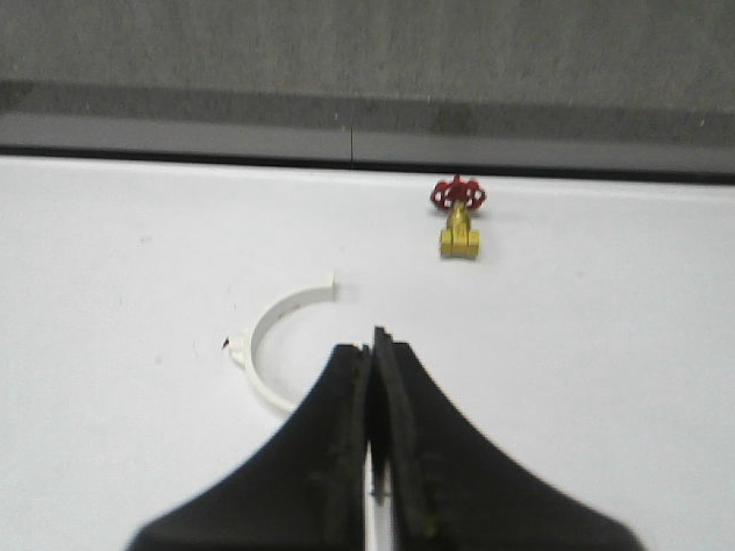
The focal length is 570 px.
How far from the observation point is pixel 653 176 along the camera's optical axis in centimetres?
58.7

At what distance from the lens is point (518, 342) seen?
456 mm

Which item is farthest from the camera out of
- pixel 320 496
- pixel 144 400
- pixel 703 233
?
pixel 703 233

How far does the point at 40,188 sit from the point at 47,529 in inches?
13.91

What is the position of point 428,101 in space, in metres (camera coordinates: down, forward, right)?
(-0.164, 0.531, 0.058)

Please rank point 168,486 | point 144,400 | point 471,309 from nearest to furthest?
1. point 168,486
2. point 144,400
3. point 471,309

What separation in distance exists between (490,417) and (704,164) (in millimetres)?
361

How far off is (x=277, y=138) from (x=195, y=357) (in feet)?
0.819

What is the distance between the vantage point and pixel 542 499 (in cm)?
6.8

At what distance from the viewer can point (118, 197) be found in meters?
0.572

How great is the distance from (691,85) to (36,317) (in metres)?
0.617

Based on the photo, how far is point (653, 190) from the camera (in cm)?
57.7

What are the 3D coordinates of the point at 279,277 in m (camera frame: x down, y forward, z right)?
(0.001, 0.503, -0.077)

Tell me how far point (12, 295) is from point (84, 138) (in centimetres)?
20.0

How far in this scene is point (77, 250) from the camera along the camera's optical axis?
1.717 feet

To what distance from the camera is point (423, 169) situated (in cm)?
60.4

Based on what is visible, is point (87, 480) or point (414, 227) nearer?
point (87, 480)

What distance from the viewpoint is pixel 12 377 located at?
43.7cm

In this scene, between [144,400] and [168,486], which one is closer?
[168,486]

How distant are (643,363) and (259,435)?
0.292 m

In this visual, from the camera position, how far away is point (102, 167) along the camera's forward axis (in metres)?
0.605

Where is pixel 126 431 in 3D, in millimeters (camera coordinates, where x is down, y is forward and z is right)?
(109, 409, -169)

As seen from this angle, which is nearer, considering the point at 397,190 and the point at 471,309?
the point at 471,309
